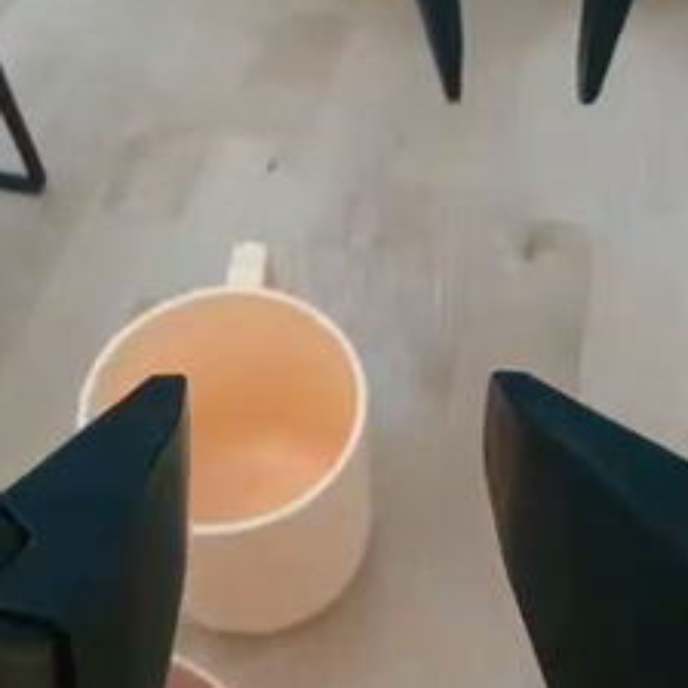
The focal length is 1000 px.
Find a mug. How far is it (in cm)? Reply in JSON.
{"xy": [265, 360], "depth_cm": 33.3}
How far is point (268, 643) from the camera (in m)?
0.332
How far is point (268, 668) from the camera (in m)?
0.326
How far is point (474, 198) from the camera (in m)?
0.457
